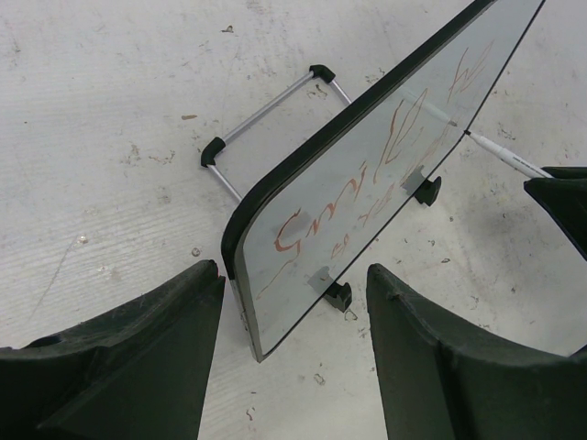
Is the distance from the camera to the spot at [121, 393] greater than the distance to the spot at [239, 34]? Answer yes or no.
no
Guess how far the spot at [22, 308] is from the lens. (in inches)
10.3 inches
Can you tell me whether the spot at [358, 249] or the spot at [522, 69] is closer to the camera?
the spot at [358, 249]
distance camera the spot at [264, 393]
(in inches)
12.1 inches
